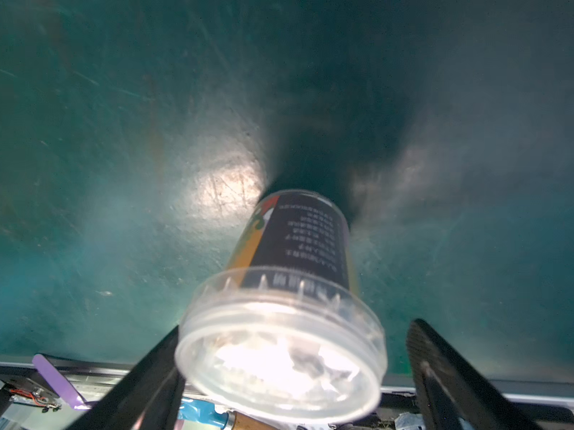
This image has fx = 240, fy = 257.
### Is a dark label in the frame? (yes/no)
Yes

